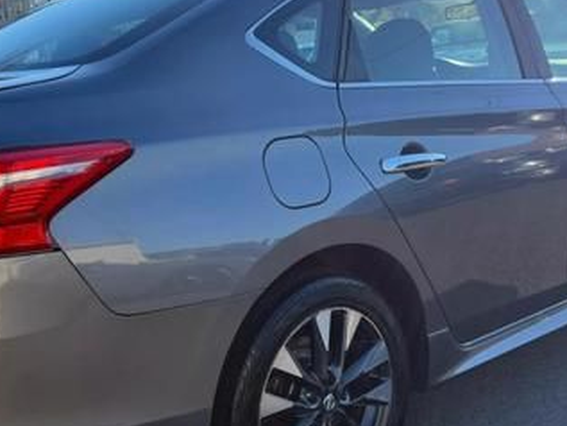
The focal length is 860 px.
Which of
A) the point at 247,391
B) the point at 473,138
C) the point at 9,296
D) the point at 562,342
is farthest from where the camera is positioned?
the point at 562,342

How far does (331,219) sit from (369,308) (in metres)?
0.37

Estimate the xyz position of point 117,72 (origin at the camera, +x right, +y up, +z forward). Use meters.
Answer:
(-0.43, 0.36, 2.19)

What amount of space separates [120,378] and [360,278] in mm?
897

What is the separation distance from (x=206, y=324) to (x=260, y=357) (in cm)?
23

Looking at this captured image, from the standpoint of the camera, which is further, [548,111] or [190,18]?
[548,111]

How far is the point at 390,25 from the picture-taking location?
2927mm

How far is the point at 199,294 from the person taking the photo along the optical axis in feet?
7.04

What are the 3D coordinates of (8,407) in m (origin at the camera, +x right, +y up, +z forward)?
(-0.63, -0.44, 1.93)

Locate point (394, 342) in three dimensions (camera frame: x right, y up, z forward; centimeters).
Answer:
(35, -41, 274)

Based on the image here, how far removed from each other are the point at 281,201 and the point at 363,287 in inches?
18.4

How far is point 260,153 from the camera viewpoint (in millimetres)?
2292

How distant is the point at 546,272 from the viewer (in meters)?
3.31

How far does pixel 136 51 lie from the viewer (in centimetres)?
229

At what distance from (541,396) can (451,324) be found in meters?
0.85

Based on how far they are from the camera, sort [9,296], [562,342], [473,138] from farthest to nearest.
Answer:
[562,342]
[473,138]
[9,296]

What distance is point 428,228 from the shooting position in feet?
9.00

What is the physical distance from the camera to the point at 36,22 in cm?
318

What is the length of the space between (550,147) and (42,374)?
208cm

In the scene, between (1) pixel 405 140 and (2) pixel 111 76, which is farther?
(1) pixel 405 140

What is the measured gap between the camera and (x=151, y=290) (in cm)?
206

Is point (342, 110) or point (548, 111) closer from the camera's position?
point (342, 110)

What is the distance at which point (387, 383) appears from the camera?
274 centimetres
